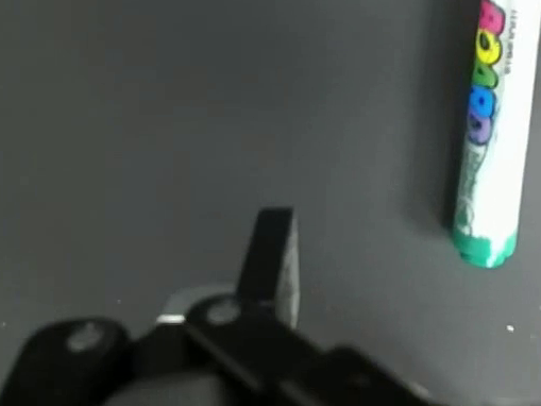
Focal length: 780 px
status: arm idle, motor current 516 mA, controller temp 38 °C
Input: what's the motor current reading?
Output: 516 mA
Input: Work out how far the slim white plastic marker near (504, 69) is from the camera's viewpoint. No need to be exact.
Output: Maybe 21 cm.
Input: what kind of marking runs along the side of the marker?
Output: chunky multicolored lettering
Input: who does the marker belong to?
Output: can't tell from the photo
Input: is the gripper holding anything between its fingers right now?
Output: no, nothing
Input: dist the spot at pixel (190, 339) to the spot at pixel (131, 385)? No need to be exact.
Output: approx 1 cm
